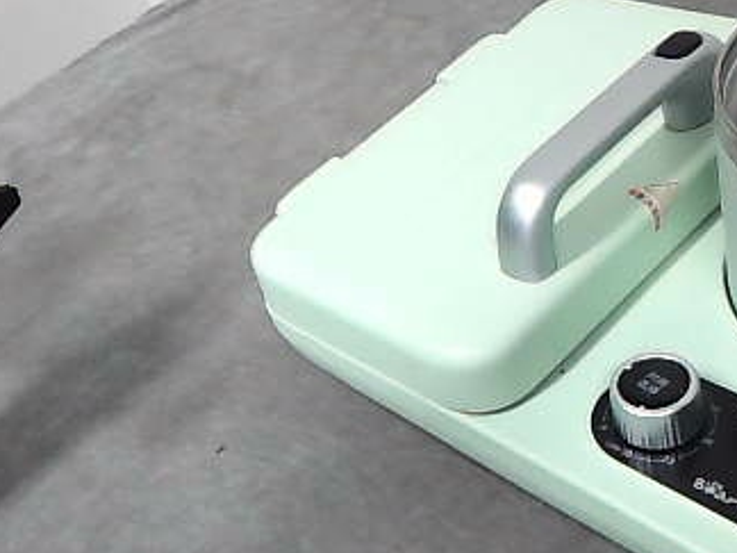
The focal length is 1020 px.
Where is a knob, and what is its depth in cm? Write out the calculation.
Pixel: (656, 397)
Edges: (646, 356), (669, 449)
Apparent size = sqrt((669 - 646)**2 + (449 - 356)**2) = 96 px
Real size ~ 3.7 cm
Depth = focal length * real size / apparent size = 1020 * 3.7 / 96 = 39.3 cm
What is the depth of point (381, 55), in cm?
75.9
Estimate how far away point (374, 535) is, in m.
0.462
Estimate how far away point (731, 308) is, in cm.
42.2
